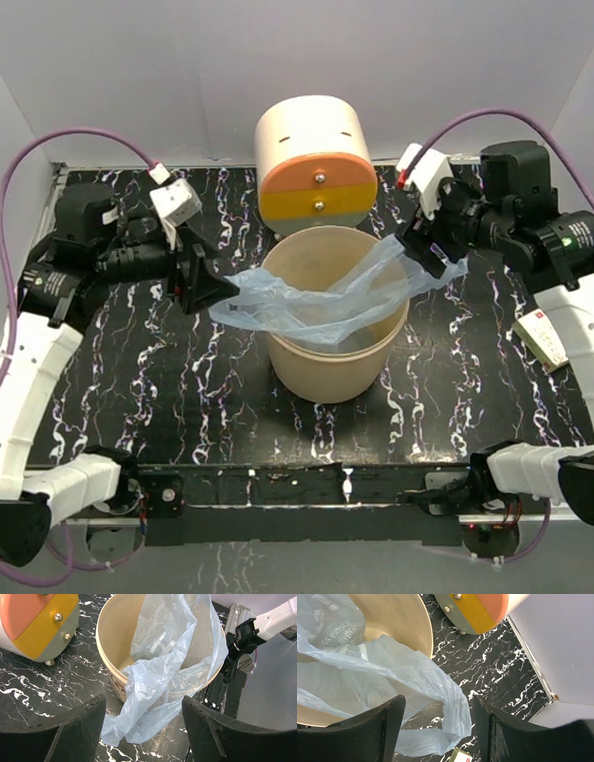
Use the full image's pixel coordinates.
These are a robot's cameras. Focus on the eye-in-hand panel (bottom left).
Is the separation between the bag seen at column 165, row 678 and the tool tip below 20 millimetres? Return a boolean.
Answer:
False
